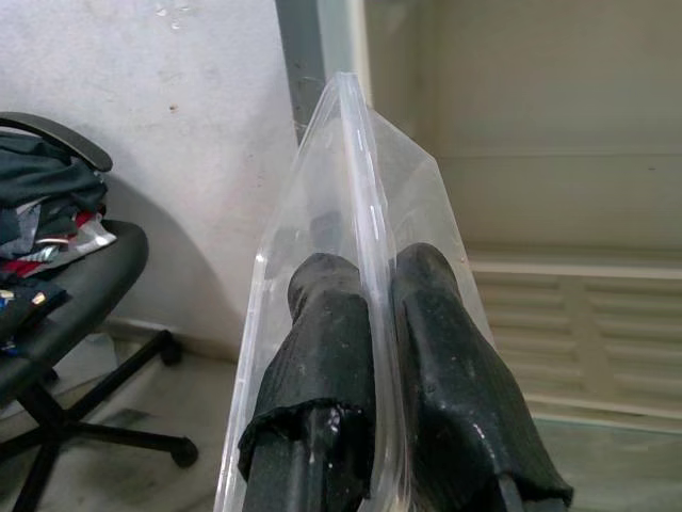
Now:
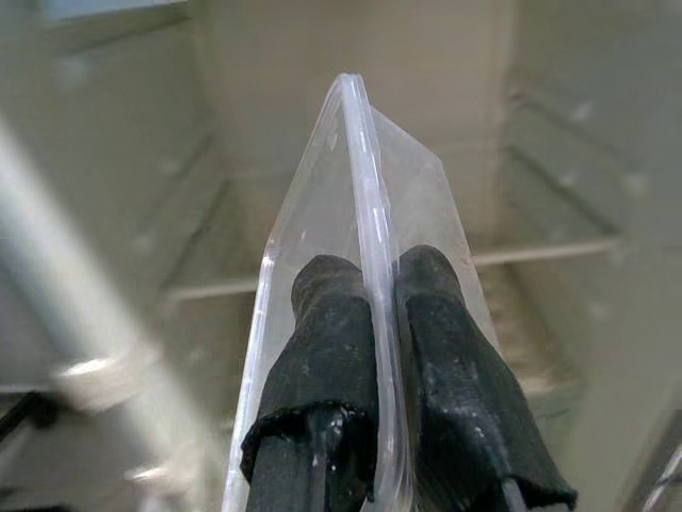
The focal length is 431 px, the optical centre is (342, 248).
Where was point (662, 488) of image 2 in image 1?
out of view
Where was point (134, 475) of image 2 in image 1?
hidden
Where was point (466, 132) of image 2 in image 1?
out of view
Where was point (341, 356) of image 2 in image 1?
on the gripper
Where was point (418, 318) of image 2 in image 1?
on the gripper
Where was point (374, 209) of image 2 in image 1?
moved
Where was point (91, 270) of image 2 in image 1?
hidden
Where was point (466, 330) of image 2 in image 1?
on the gripper
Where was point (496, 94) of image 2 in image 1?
out of view
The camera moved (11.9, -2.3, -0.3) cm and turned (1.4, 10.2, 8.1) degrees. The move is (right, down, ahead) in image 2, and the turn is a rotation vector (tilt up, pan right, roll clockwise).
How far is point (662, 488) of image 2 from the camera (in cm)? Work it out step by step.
Match in image 1: out of view, so can't triangulate
Depth by eye ~ 33.2 cm
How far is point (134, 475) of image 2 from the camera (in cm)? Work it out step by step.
Match in image 1: hidden, so can't triangulate
Depth by eye ~ 31.9 cm
